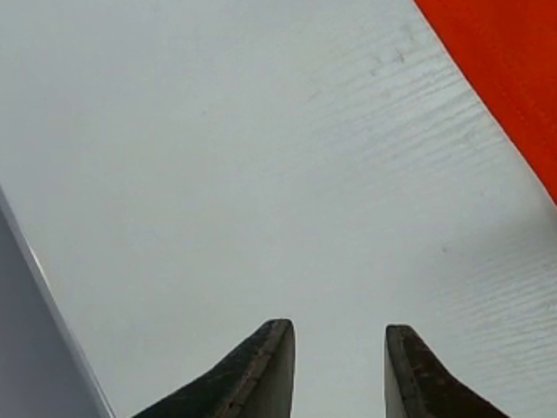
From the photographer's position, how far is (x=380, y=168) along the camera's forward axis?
10.98 inches

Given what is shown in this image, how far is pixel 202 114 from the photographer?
316mm

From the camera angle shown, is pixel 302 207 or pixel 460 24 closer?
pixel 460 24

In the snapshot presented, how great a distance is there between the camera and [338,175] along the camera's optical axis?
28.8cm

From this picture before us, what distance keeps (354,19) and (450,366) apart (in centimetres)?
15.3

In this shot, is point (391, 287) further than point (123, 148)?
No

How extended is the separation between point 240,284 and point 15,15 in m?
0.179

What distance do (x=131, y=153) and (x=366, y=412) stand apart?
0.172 m

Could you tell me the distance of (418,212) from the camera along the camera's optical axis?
27.4cm

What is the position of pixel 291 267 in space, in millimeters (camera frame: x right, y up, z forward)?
(6, -28, 309)

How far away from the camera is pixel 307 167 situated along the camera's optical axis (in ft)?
0.967

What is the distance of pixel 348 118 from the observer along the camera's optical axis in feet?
0.923

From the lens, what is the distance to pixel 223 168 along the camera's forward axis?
1.037 ft

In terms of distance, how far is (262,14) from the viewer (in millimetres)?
291

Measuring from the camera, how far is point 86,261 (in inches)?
14.58

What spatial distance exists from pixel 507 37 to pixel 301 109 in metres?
0.093

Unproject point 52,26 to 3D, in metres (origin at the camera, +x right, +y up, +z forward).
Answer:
(-0.110, 0.090, 0.347)

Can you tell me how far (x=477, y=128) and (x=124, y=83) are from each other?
17.3cm

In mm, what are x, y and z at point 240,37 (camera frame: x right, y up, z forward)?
(-16, 75, 299)

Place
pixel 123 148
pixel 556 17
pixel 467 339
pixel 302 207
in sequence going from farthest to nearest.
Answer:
1. pixel 123 148
2. pixel 302 207
3. pixel 467 339
4. pixel 556 17

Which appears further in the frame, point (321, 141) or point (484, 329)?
point (321, 141)

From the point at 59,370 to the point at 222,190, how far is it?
0.183 m

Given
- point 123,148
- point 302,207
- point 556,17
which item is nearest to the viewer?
point 556,17
